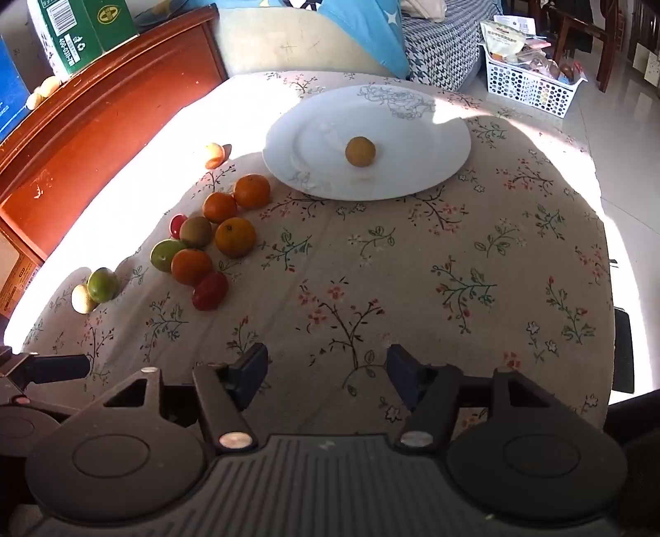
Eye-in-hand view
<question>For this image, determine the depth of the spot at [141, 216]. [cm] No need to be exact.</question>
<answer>About 29 cm from the camera.</answer>
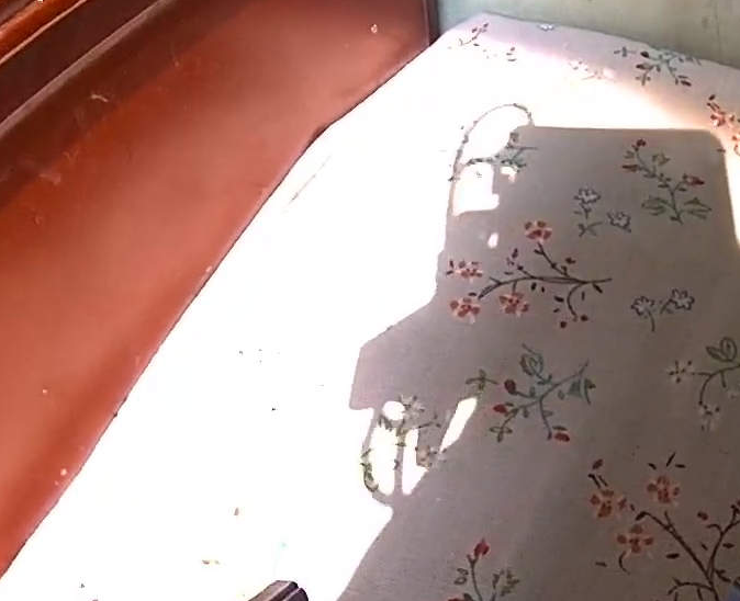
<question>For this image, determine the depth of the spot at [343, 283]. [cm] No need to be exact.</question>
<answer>About 32 cm from the camera.</answer>
